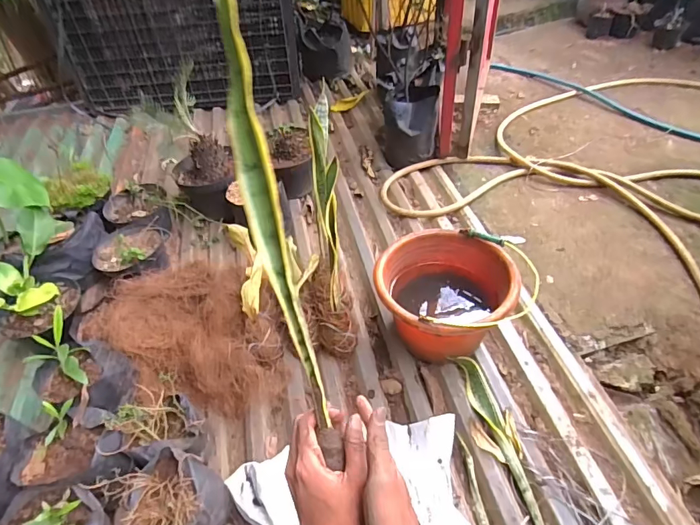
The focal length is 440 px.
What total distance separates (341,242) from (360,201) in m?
0.195

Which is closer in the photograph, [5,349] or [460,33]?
[5,349]

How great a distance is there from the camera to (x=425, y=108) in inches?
53.09

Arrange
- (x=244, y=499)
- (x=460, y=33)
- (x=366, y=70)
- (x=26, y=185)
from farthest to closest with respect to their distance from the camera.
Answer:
(x=366, y=70), (x=460, y=33), (x=26, y=185), (x=244, y=499)

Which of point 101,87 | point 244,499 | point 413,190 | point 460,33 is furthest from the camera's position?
point 101,87

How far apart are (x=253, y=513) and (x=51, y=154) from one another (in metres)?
1.534

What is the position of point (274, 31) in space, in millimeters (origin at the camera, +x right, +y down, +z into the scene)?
(-288, -879, 1674)

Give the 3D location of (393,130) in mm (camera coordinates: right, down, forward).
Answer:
(141, -427, 1424)

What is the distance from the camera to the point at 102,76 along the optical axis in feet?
5.719

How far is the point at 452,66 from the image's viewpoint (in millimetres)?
1262

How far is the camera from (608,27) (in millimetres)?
2139

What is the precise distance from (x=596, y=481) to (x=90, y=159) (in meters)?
1.745

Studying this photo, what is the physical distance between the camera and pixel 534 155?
1.543 metres

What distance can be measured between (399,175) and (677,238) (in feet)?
2.574

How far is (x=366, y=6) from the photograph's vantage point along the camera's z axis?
2265 mm

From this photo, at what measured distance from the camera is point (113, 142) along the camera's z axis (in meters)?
1.662

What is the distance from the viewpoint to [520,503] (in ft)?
2.445

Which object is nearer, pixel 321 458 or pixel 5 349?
pixel 321 458

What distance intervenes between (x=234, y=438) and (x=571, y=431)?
649 millimetres

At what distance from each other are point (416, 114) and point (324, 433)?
1127 mm

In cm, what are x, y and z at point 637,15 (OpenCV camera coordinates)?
(134.8, -116.1, 206.0)

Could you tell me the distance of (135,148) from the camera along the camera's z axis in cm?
162.8

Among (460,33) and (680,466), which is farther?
(460,33)
